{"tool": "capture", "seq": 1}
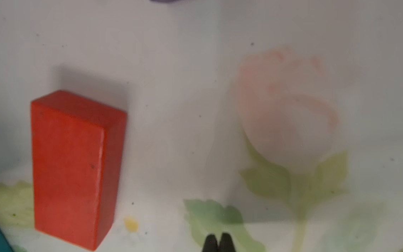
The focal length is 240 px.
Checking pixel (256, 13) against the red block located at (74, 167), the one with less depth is pixel (256, 13).
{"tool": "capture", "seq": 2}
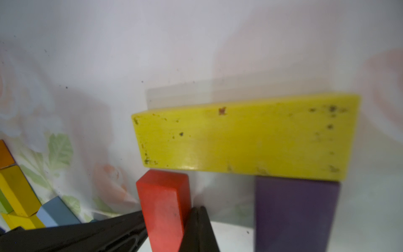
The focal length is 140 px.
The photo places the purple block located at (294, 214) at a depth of 6 centimeters.
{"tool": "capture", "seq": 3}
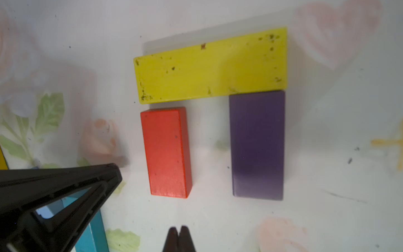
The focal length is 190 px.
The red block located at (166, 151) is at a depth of 13 centimeters.
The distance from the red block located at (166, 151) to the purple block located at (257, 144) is 6 centimeters.
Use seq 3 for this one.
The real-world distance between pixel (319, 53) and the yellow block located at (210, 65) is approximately 6 centimeters.
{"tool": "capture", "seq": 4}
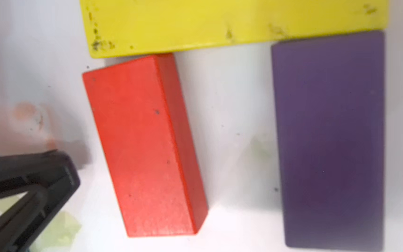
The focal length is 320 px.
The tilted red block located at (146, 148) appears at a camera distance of 11 centimeters.
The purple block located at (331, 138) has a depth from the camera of 9 centimeters.
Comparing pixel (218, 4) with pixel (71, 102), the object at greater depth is pixel (71, 102).
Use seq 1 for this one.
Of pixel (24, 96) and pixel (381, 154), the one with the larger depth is pixel (24, 96).
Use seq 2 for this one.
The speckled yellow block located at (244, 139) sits 6 centimeters from the camera.
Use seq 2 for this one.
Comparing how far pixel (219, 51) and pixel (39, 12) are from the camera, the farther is pixel (39, 12).
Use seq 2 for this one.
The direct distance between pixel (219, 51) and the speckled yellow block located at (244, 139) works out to 4 centimeters.
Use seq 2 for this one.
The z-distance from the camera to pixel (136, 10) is 7 centimeters.
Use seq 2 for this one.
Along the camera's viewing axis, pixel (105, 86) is 9 centimeters out.
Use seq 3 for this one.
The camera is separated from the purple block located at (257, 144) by 11 centimeters.
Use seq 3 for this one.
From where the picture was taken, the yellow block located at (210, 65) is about 11 centimeters away.
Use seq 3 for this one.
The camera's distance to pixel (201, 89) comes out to 11 centimeters.
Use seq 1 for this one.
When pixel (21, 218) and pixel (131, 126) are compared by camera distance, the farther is pixel (21, 218).
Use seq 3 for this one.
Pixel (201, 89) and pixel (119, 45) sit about 7 centimeters from each other.
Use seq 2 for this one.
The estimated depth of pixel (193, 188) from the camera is 9 centimeters.
